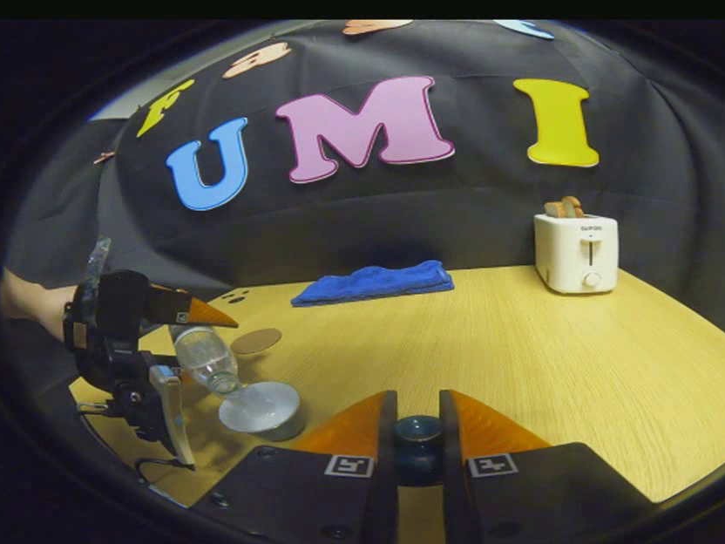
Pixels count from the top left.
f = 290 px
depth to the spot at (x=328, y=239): 690 mm
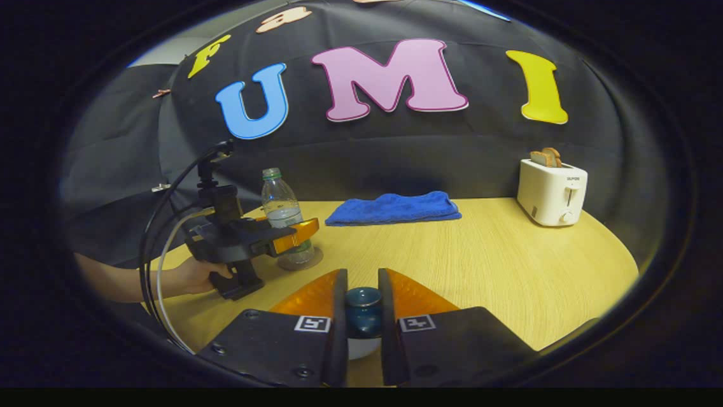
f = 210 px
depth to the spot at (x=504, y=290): 225 mm
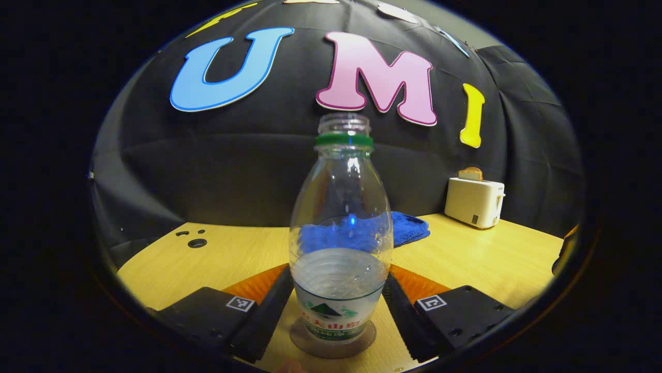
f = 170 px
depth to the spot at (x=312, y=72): 290 mm
